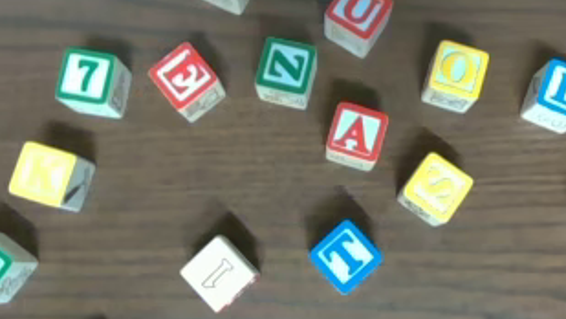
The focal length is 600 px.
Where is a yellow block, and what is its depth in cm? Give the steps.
Location: (43, 175)
Edges: (33, 201), (51, 147)
Size in the image = sqrt((51 - 33)^2 + (201 - 147)^2) = 57 px
Real size ≈ 3.1 cm
Depth = focal length * real size / size in the image = 600 * 3.1 / 57 = 32.6 cm
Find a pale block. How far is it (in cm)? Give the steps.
Location: (217, 272)
Edges: (197, 293), (240, 254)
Size in the image = sqrt((240 - 197)^2 + (293 - 254)^2) = 58 px
Real size ≈ 3.1 cm
Depth = focal length * real size / size in the image = 600 * 3.1 / 58 = 32.1 cm
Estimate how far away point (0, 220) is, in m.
0.352
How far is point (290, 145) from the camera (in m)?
0.364
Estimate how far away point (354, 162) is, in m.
0.348
